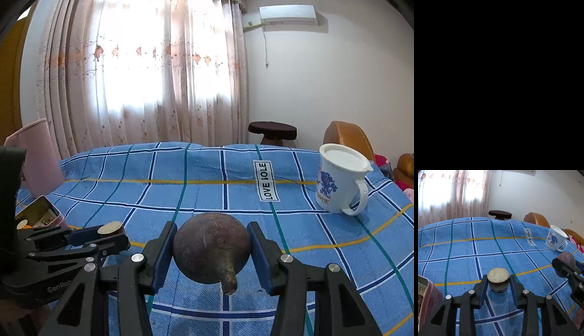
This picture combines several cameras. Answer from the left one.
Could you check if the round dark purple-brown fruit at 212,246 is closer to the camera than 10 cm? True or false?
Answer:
true
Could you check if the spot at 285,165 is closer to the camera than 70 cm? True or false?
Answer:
true
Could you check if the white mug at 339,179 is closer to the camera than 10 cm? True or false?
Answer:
false
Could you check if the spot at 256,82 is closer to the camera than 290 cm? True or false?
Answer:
true
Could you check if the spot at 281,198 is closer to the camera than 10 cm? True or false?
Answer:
false
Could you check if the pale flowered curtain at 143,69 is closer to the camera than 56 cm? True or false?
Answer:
false
